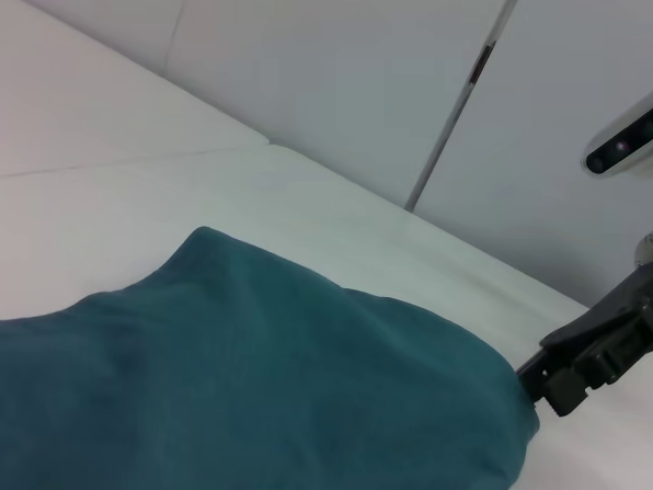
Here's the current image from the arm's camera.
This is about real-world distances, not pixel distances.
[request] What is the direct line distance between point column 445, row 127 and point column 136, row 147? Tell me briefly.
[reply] Around 34.2cm, point to point.
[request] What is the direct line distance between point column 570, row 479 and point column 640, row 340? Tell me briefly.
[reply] Around 9.9cm, point to point.
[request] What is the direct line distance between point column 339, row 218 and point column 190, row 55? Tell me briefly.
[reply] Around 34.6cm, point to point.
